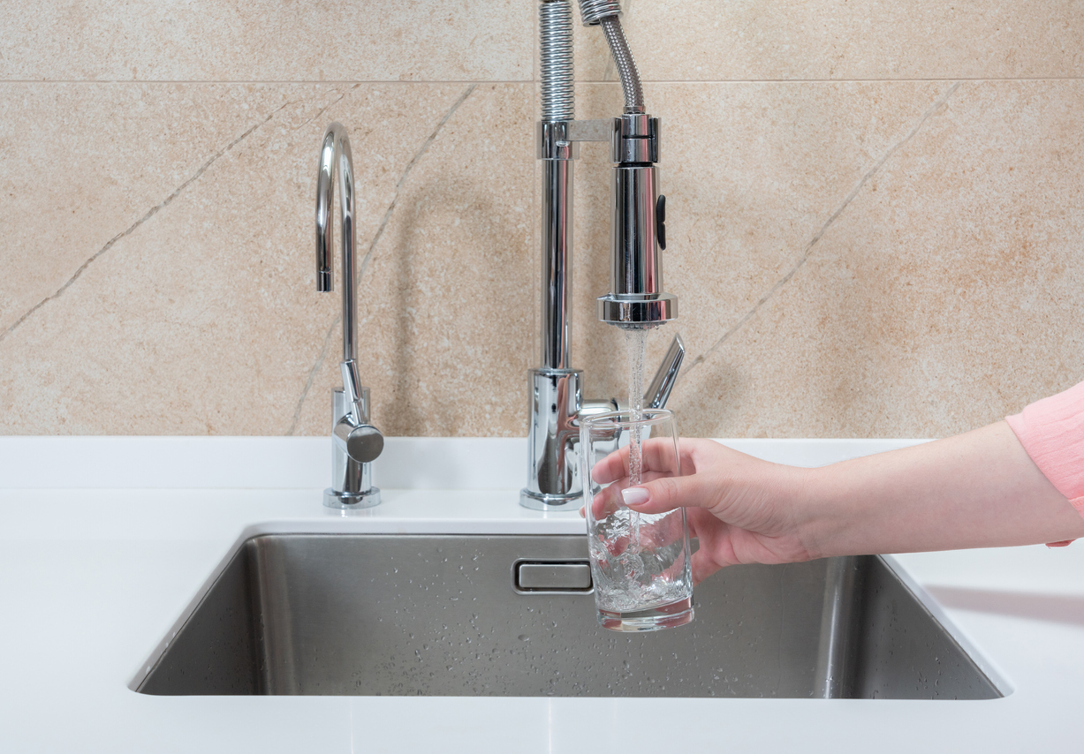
- Is the clear glass tumbler located at (x=632, y=535)'s width bigger than 3 centimetres? True or false?
- true
- Can you tell me which is farther away, the stainless steel sink located at (x=548, y=625) or the clear glass tumbler located at (x=632, y=535)?
- the stainless steel sink
- Please report the distance between the lens and the curved chrome faucet located at (x=352, y=392).
- 93.6 centimetres
- How long is the curved chrome faucet located at (x=352, y=392) at its longest point?
- 27.4 centimetres
- How far should the jaws open to grab the faucet neck located at (x=328, y=230)?
- 2.5 centimetres
- Longest visible extent of the clear glass tumbler located at (x=632, y=535)?
- 12.9 centimetres
- The faucet neck located at (x=328, y=230): how long?
- 16.2 centimetres
- Give me the longest visible dimension of the stainless steel sink located at (x=548, y=625).
- 56.4 centimetres
